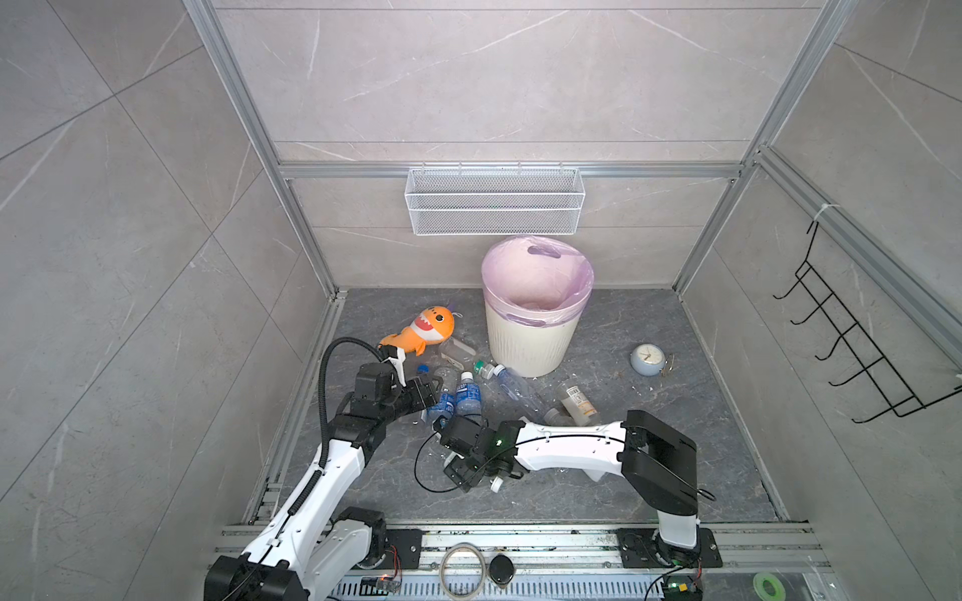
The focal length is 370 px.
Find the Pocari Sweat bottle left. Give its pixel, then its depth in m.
(445, 407), 0.892 m
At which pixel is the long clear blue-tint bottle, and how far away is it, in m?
(513, 383), 0.945 m
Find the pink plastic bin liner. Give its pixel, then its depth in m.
(539, 281), 1.017 m
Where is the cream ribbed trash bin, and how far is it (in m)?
(517, 348), 0.904 m
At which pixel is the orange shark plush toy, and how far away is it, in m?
(433, 325), 1.017 m
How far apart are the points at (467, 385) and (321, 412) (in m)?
0.412
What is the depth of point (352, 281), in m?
1.244
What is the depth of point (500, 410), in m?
0.953
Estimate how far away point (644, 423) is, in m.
0.489
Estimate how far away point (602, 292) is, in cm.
121.3
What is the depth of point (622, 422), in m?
0.508
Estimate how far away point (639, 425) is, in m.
0.487
